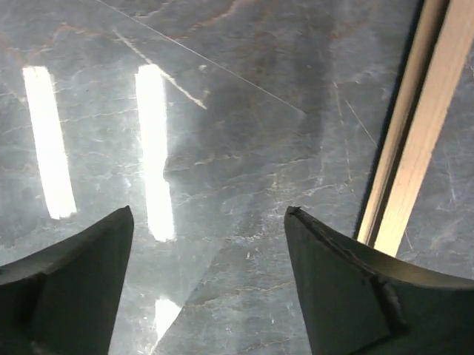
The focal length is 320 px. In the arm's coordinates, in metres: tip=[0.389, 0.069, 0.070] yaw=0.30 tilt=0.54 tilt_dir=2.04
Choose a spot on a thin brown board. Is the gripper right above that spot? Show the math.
Thin brown board: at (443, 73)
Where the gripper would land: (219, 171)
Offset right in the image ≈ 0.119 m
Offset up in the image ≈ 0.062 m
Image right, in the arm's axes = (cos(yaw), sin(yaw)) = (cos(0.30), sin(0.30)) = (0.955, 0.296)
Image up, in the arm's axes = (-sin(yaw), cos(yaw)) = (-0.296, 0.955)
Move = offset right × image right + offset up × image up = 0.119 × (0.955, 0.296) + 0.062 × (-0.296, 0.955) = (0.095, 0.094) m
Goal = tip + move = (0.389, 0.069) + (0.095, 0.094) = (0.484, 0.163) m
Length of the move = √(0.095² + 0.094²) = 0.134 m
Lined up (within 0.02 m)? 0.134 ≥ 0.02, so no
